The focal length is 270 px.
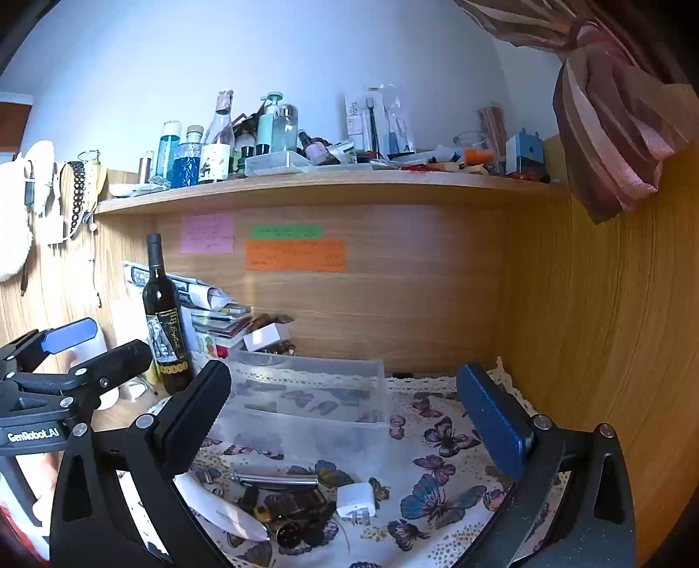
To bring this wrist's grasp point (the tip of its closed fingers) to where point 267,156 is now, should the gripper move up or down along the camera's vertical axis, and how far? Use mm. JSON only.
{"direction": "up", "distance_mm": 181}

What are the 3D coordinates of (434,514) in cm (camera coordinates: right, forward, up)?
(9.5, 19.8, -23.5)

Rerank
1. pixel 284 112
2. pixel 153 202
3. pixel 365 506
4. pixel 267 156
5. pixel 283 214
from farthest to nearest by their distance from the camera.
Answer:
1. pixel 283 214
2. pixel 284 112
3. pixel 153 202
4. pixel 267 156
5. pixel 365 506

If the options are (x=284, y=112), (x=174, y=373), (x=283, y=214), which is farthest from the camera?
(x=283, y=214)

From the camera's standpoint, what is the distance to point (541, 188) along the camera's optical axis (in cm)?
24.3

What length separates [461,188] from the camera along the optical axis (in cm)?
27.2

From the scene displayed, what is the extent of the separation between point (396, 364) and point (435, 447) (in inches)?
9.41

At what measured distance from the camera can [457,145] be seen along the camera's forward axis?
1.167 feet

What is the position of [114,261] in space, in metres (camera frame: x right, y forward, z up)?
(-0.473, 0.404, 0.058)

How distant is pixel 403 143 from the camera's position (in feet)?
1.368

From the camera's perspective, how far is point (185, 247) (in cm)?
53.7

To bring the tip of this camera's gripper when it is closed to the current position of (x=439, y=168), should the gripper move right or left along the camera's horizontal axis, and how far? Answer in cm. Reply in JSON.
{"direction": "right", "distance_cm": 10.3}

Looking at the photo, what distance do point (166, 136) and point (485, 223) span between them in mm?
644

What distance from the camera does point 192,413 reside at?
0.233ft

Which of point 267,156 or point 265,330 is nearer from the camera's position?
point 267,156

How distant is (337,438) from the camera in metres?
0.276

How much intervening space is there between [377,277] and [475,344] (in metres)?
0.251

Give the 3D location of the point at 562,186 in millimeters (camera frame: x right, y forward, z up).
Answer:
(275, 237, 130)

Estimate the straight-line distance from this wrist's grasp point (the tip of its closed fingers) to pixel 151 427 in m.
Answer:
0.093

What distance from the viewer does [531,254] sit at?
351 mm

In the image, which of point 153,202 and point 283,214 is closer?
point 153,202

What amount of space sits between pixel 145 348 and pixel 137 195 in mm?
355

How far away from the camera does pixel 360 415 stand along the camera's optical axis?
385 mm

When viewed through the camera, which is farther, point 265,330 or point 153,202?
point 265,330

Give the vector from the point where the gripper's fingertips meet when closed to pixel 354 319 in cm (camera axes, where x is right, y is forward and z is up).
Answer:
(2.1, 39.9, -2.1)

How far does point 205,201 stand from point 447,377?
512 millimetres

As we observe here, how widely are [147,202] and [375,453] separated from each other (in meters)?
0.461
